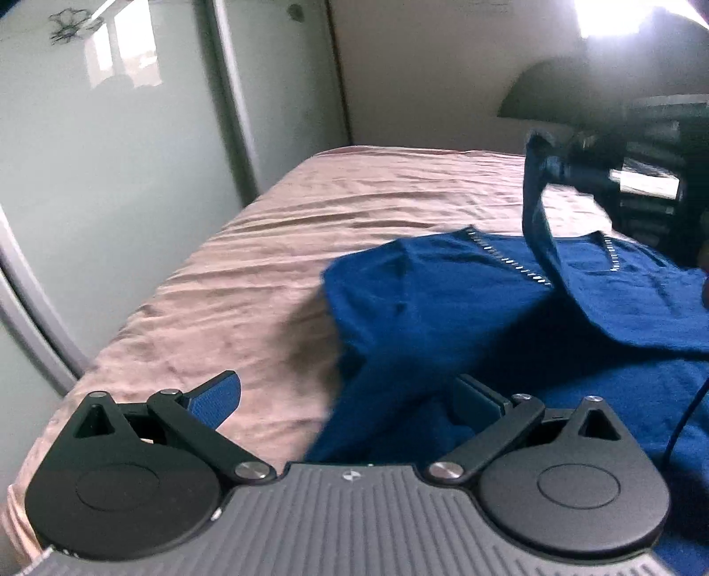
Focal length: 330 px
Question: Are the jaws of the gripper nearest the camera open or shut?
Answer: They are open, with a clear gap between the two fingertips.

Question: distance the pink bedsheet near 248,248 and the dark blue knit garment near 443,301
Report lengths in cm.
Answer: about 25.6 cm

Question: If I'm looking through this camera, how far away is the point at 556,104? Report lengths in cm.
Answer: about 108.0 cm

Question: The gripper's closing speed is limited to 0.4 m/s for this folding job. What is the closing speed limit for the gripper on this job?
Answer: 0.4 m/s

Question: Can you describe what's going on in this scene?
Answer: A blue garment is spread over a bed covered with a wrinkled pinkish sheet, and part of it is being held up by a dark device on the right. Pale glossy panels stand along the left side, and an open gripper with two fingers fills the bottom of the view.

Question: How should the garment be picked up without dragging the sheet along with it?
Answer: Pinch only a raised fold of the garment and lift it gently straight up, so the sheet underneath isn't caught.

